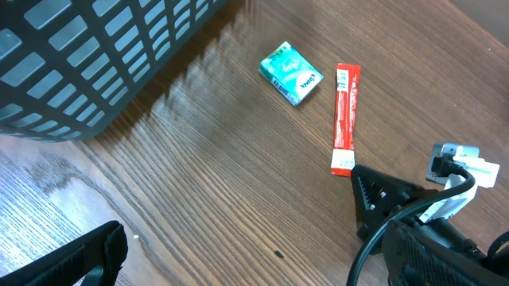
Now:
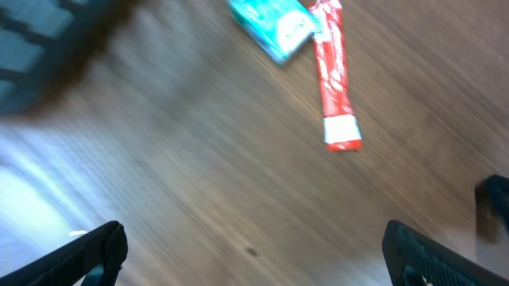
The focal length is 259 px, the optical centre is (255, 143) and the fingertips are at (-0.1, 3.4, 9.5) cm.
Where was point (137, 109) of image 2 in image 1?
[188, 137]
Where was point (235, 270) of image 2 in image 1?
[265, 270]
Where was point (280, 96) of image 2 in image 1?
[297, 130]
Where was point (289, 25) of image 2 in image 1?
[303, 80]
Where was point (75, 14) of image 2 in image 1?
[151, 65]
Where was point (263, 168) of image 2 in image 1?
[286, 184]
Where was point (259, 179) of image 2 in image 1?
[283, 193]
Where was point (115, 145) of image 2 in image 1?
[167, 165]
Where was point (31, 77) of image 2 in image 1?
[114, 109]
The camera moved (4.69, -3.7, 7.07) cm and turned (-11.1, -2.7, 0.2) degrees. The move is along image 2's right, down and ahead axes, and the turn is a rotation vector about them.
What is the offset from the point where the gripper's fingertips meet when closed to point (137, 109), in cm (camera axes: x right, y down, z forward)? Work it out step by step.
Same point in image 1: (188, 137)
Lens distortion: small
With the camera's turn undone = (188, 137) rotated by (11.1, 2.7, -0.2) degrees = (199, 86)
Parallax in x = 199 - 137 = 62 px
Pixels from centre = 199 - 255 = -56 px
Depth = (focal length * move right - pixels from centre * move ahead) / parallax = (259 * 4.69 - (-56) * 7.07) / 62 = (1214.71 - (-395.92)) / 62 = 1610.63 / 62 = 26.0 cm
Right of the camera = (x - centre x) * depth / focal length = (137 - 255) * 26.0 / 259 = -11.8 cm
Down from the camera = (y - centre y) * depth / focal length = (109 - 143) * 26.0 / 259 = -3.4 cm
Offset = (right, down, depth) - fingertips = (-11.8, -3.4, 26.0) - (-0.1, 3.4, 9.5) = (-11.7, -6.8, 16.5) cm
Would the fingertips close on that exact spot? no
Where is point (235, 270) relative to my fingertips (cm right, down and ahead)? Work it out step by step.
Same point in image 1: (265, 270)
Lens distortion: small
With the camera's turn undone = (265, 270) rotated by (11.1, 2.7, -0.2) degrees = (276, 213)
Parallax in y = 213 - 270 = -57 px
Pixels from centre = 213 - 143 = 70 px
Depth = (focal length * move down - pixels from centre * move ahead) / parallax = (259 * (-3.7) - 70 * 7.07) / (-57) = (-958.3 - 494.9) / (-57) = -1453.2 / (-57) = 25.5 cm
Right of the camera = (x - centre x) * depth / focal length = (235 - 255) * 25.5 / 259 = -2.0 cm
Down from the camera = (y - centre y) * depth / focal length = (270 - 143) * 25.5 / 259 = 12.5 cm
Offset = (right, down, depth) - fingertips = (-2.0, 12.5, 25.5) - (-0.1, 3.4, 9.5) = (-1.9, 9.1, 16.0) cm
Would the fingertips close on that exact spot? no
